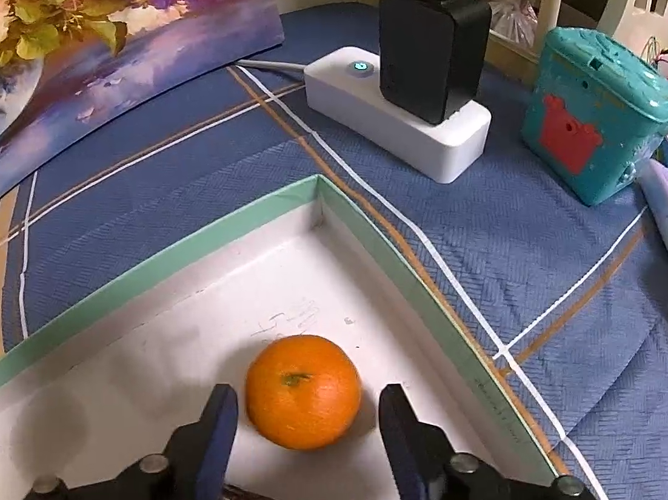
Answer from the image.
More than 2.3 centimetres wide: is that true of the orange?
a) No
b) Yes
b

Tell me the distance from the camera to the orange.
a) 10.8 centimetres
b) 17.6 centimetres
a

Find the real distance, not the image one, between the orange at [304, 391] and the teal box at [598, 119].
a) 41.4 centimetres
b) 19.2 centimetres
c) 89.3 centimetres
b

